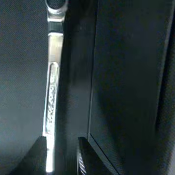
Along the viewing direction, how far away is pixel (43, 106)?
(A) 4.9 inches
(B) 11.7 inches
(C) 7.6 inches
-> A
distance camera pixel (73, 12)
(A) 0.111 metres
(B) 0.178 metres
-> A
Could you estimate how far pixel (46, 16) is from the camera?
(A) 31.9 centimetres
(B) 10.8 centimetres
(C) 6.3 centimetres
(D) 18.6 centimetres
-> B
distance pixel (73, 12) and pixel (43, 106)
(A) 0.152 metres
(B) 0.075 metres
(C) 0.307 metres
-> B
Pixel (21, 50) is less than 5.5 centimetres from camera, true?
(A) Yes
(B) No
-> B
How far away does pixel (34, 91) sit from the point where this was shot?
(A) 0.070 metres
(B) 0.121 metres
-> B
